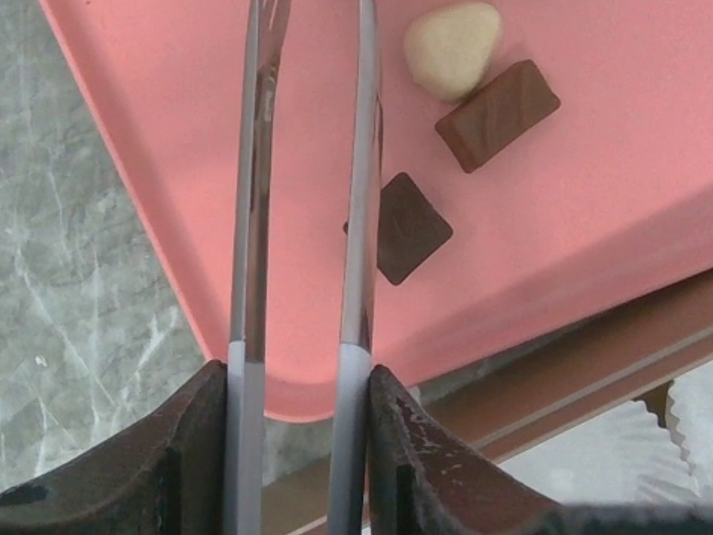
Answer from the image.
Please tell me the depth of point (x=614, y=9) as seen from the camera. That's 22.2 centimetres.
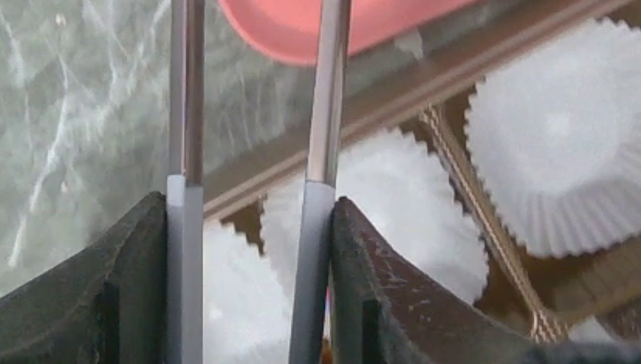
Please tell me the depth of point (x=226, y=107) as seen from the camera. That's 26.8 centimetres.
